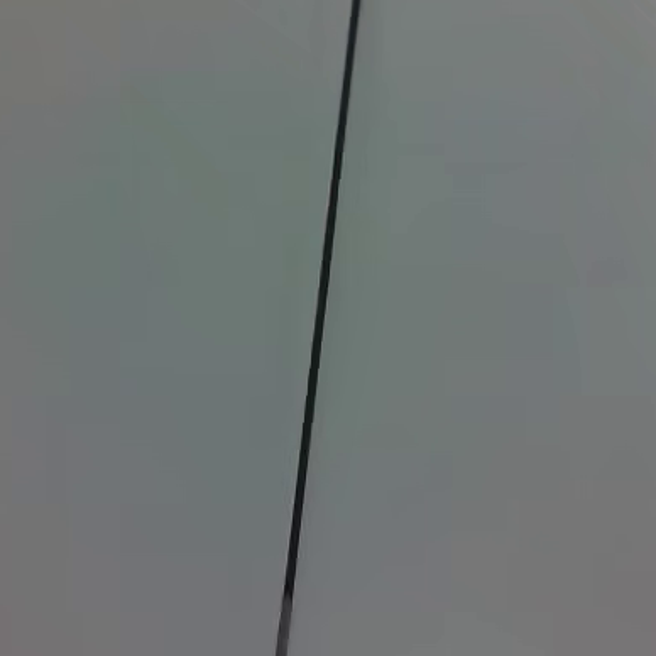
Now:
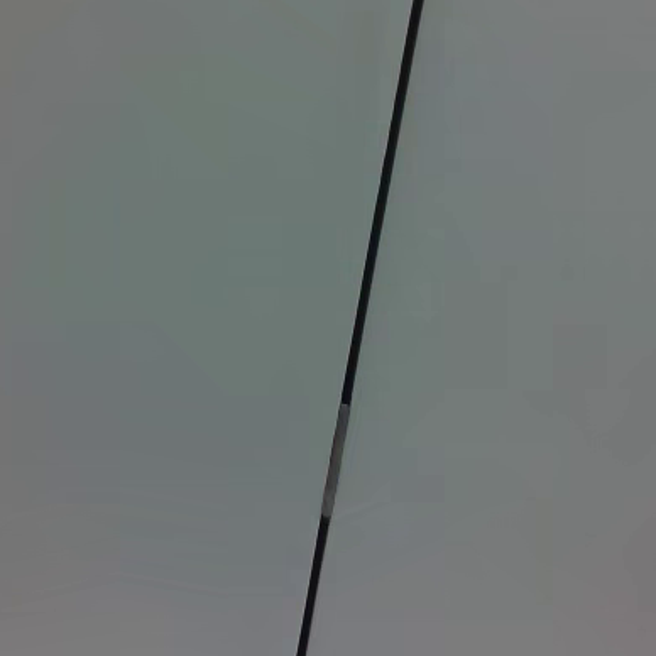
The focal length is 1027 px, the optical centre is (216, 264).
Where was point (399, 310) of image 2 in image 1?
[332, 518]
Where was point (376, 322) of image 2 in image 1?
[312, 530]
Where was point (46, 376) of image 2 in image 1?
[15, 597]
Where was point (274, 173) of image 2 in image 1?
[214, 398]
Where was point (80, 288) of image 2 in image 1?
[45, 511]
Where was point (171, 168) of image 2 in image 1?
[123, 398]
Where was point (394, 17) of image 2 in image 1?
[309, 259]
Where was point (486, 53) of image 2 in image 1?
[389, 286]
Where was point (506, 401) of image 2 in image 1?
[435, 601]
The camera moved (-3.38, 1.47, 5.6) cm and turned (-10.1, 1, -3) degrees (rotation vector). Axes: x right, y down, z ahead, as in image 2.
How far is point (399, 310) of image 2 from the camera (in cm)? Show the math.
Same point in image 1: (332, 518)
Lens distortion: small
With the camera's turn undone = (332, 518) rotated by (10.1, -1, 3) degrees = (303, 337)
Disparity in x = 303 - 399 = -96 px
Pixels from centre = 303 - 216 = 87 px
Depth = (focal length * move right - pixels from centre * move ahead) / disparity = (1027 * (-3.38) - 87 * 5.6) / (-96) = (-3471.26 - 487.2) / (-96) = -3958.46 / (-96) = 41.2 cm
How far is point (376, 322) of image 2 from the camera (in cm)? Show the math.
Same point in image 1: (312, 530)
Lens distortion: small
With the camera's turn undone = (312, 530) rotated by (10.1, -1, 3) degrees = (282, 347)
Disparity in x = 282 - 376 = -94 px
Pixels from centre = 282 - 216 = 66 px
Depth = (focal length * move right - pixels from centre * move ahead) / disparity = (1027 * (-3.38) - 66 * 5.6) / (-94) = (-3471.26 - 369.6) / (-94) = -3840.86 / (-94) = 40.9 cm
